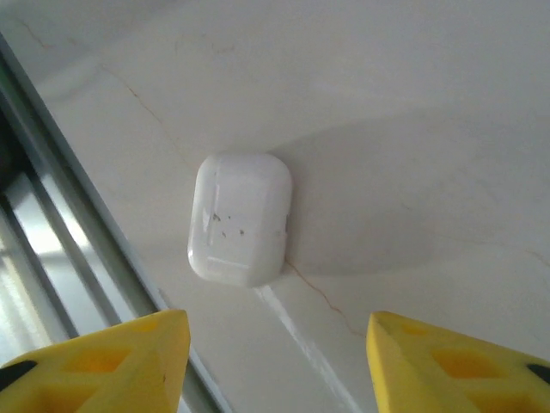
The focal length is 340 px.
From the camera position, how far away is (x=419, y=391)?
0.06m

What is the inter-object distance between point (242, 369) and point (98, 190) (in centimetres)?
12.7

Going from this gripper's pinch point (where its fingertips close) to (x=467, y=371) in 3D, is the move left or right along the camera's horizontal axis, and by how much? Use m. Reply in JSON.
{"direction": "right", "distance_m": 0.039}

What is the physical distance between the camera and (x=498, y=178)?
0.424 feet

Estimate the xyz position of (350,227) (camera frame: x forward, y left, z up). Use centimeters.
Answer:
(14.6, -3.3, -0.9)

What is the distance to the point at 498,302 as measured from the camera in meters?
0.13

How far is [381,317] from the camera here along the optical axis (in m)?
0.09

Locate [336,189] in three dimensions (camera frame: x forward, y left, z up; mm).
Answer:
(149, -28, 7)

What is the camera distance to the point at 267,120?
163 mm

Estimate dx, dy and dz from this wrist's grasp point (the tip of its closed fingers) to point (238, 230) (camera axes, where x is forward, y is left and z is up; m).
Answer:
(0.048, 0.016, 0.024)

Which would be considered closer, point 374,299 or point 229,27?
point 374,299

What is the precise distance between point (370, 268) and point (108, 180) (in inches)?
5.91

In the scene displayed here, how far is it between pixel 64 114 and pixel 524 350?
262mm

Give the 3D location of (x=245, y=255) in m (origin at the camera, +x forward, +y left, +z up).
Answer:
(0.142, 0.012, -0.021)

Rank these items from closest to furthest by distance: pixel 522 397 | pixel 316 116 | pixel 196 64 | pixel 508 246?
pixel 522 397
pixel 508 246
pixel 316 116
pixel 196 64

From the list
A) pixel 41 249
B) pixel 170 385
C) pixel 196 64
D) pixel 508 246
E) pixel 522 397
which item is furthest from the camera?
pixel 41 249

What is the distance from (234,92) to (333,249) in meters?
0.09

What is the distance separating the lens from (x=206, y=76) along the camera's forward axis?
0.18m

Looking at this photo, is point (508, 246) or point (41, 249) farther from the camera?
point (41, 249)

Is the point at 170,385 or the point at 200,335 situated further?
the point at 200,335

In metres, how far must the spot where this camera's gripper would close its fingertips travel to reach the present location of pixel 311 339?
0.06

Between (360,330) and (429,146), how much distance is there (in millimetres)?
82

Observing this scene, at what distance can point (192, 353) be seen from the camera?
0.17 metres

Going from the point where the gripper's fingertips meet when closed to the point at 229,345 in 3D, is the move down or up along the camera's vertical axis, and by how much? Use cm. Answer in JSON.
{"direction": "down", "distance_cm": 3.3}

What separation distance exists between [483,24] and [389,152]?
62 mm

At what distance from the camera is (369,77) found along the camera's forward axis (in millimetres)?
148

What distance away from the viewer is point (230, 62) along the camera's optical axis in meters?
0.17
